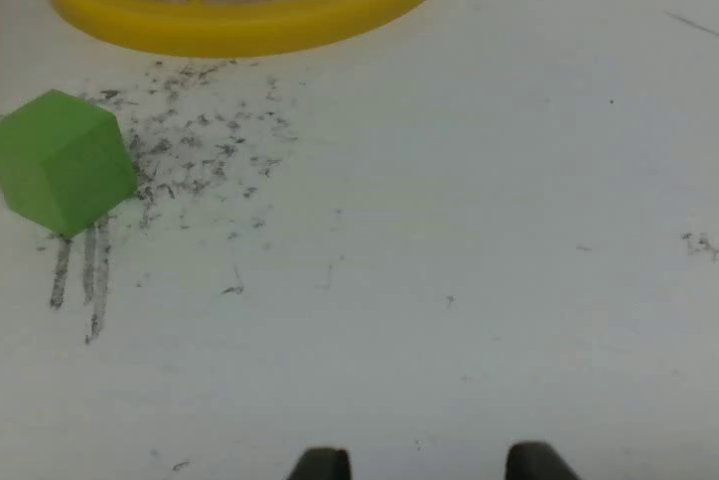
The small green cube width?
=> 50 mm
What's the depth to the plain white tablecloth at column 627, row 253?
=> 314 mm
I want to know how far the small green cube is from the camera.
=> 313 mm
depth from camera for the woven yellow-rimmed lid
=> 403 mm
